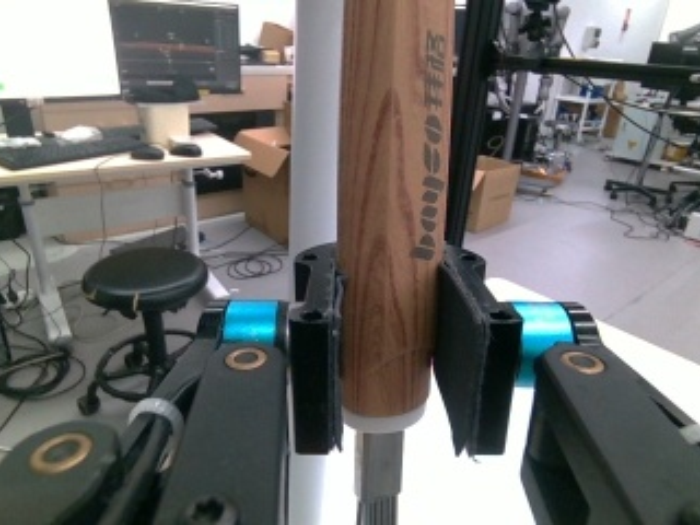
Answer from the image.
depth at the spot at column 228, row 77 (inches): 75.8
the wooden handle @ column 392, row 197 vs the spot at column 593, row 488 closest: spot at column 593, row 488
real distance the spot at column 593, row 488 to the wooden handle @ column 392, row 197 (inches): 2.2
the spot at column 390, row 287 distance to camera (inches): 3.7
